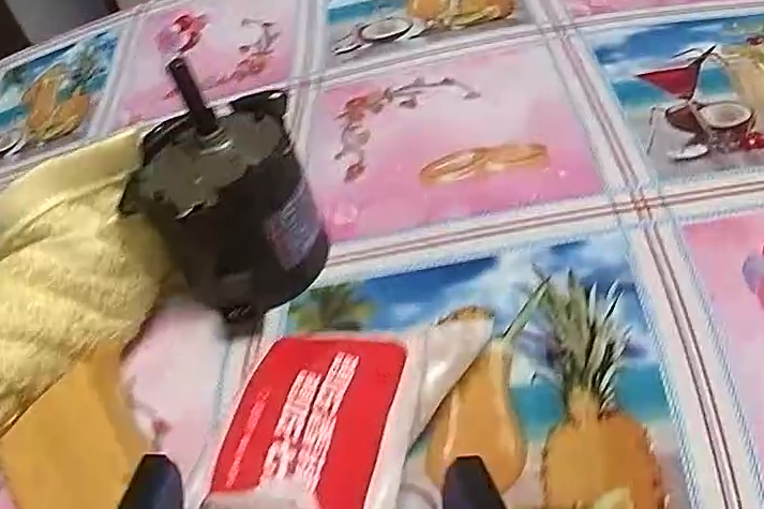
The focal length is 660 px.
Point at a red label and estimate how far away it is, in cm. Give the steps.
Pixel: (310, 418)
Endpoints: (236, 403), (380, 444)
Apparent size = sqrt((380 - 236)^2 + (444 - 403)^2) = 150 px
Real size ≈ 3.9 cm
Distance from the camera = focal length * real size / apparent size = 660 * 3.9 / 150 = 17.2 cm
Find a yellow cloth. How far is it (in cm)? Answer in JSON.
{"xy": [72, 273], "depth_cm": 22.2}
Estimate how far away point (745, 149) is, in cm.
21.6
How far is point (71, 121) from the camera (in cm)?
42.9
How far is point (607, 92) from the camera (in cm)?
26.7
